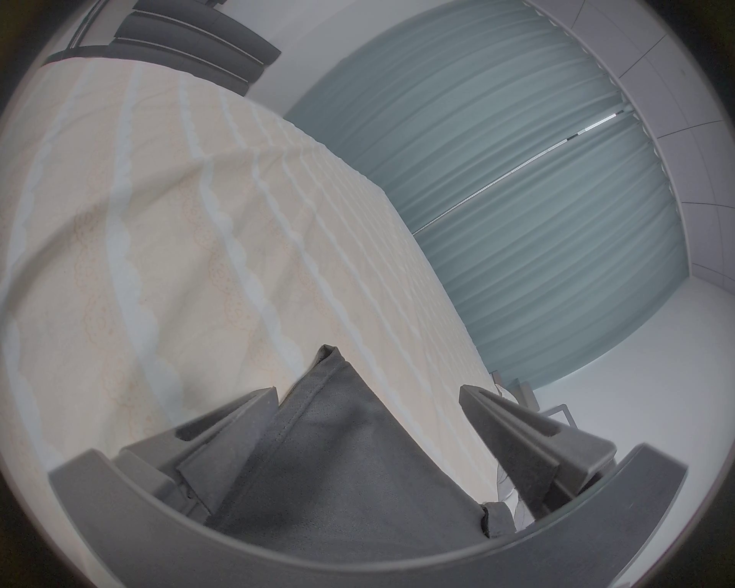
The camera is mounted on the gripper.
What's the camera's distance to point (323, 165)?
about 15.8 inches

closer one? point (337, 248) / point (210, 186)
point (210, 186)

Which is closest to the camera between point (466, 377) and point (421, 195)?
point (466, 377)

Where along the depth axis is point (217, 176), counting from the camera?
about 5.3 inches

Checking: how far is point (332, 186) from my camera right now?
about 14.6 inches

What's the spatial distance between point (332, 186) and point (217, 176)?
about 10.6 inches

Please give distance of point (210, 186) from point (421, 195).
about 53.9 inches

